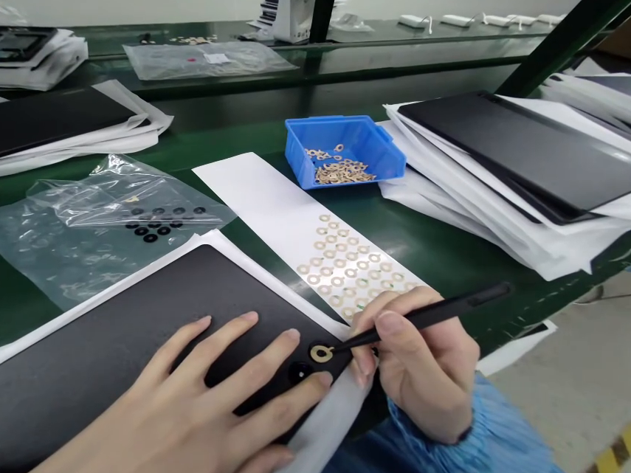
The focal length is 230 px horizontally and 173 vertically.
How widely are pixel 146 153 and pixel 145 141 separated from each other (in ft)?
0.124

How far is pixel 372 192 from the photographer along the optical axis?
1.102 feet

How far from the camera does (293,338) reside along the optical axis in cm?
14.9

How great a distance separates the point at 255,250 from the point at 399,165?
0.710ft

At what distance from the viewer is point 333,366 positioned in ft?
0.503

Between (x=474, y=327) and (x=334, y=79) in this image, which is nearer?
(x=474, y=327)

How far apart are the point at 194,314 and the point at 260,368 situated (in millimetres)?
67

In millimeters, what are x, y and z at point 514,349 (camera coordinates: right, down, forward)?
(524, 402, 731)

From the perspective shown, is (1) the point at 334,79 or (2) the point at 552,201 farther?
(1) the point at 334,79

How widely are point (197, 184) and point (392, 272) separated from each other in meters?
0.276

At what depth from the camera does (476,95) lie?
34.2 centimetres

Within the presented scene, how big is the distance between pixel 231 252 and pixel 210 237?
29 mm

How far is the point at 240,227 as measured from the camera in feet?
0.830

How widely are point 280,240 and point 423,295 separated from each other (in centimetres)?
14.9

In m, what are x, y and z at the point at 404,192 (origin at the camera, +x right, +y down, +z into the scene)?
(0.108, -0.073, 0.307)

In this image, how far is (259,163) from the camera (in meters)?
0.315

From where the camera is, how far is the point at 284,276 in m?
0.229

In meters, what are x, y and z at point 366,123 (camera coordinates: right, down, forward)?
(0.067, -0.204, 0.323)

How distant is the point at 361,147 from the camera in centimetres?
34.9

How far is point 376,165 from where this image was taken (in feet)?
1.080
